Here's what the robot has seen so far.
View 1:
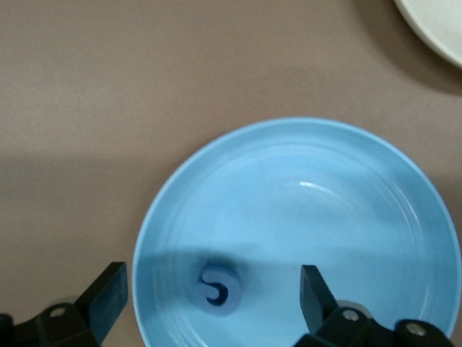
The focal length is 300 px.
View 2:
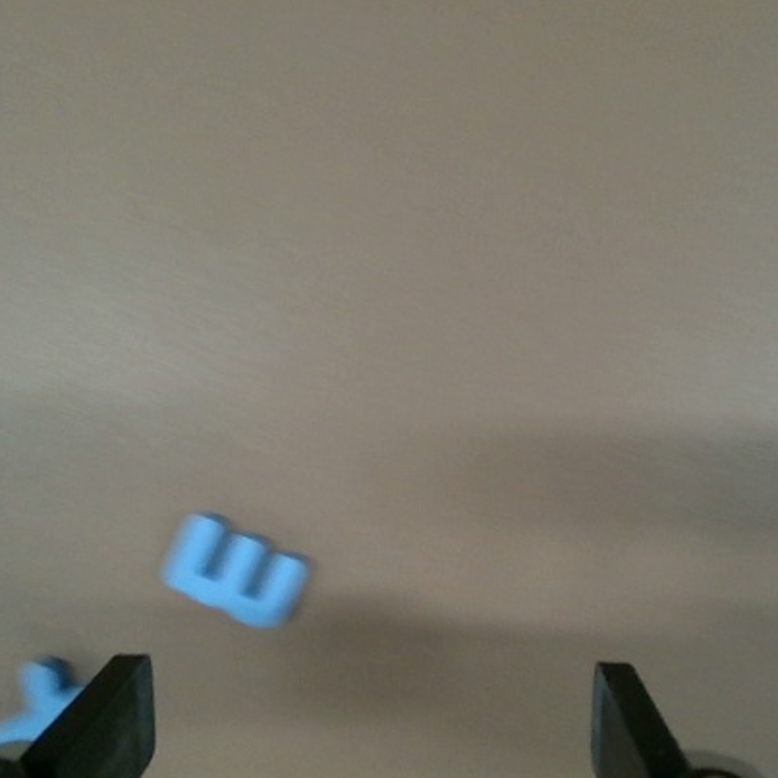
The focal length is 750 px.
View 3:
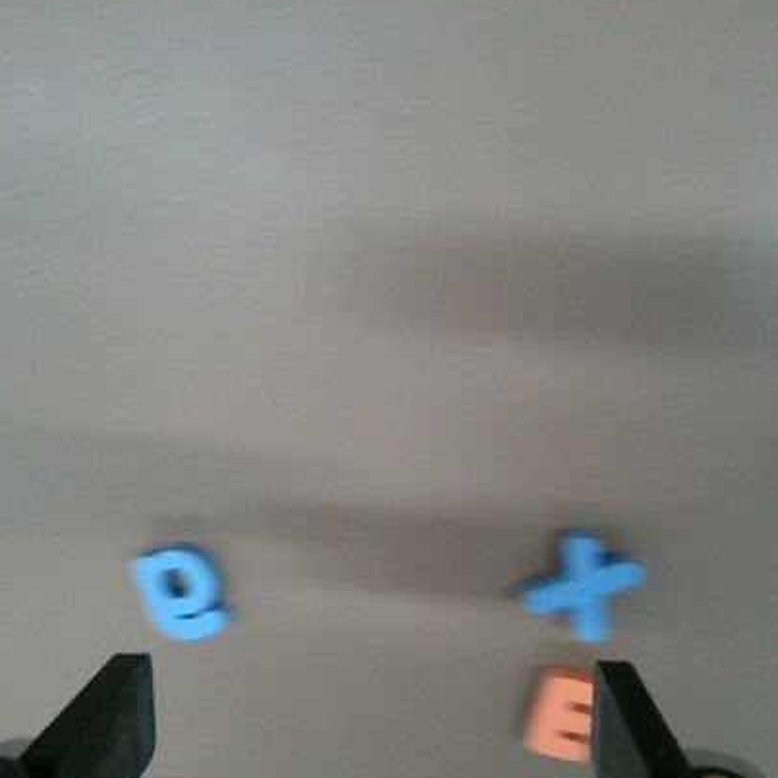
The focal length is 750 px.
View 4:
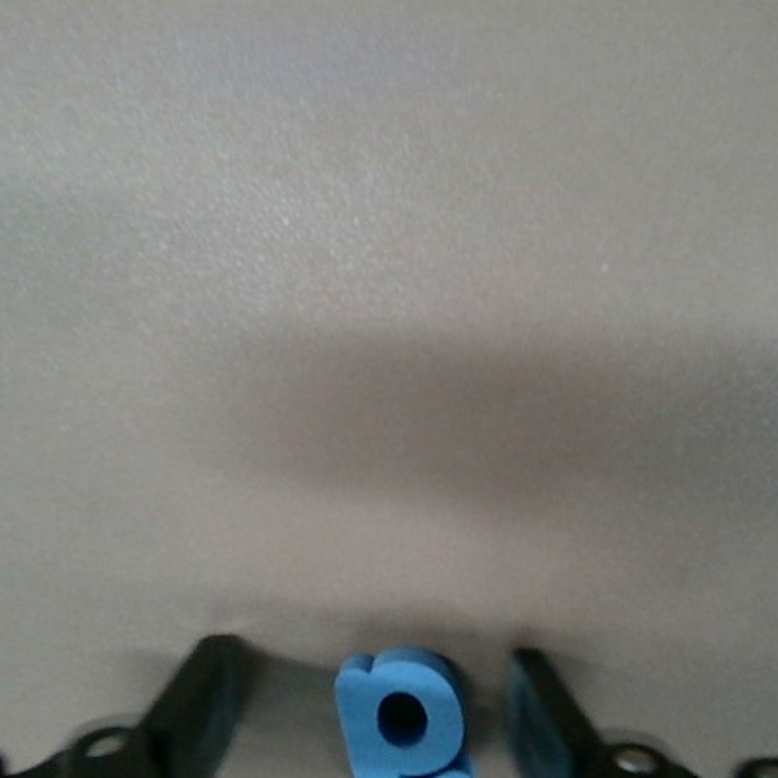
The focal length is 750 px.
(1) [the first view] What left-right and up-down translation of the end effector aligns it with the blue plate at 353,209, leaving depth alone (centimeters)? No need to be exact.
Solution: right by 9; up by 3
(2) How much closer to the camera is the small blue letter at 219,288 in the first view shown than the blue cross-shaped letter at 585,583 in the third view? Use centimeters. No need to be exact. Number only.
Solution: 5
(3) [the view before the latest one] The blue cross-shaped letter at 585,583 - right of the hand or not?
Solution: Yes
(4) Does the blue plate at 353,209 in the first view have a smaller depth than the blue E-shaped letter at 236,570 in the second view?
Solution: Yes
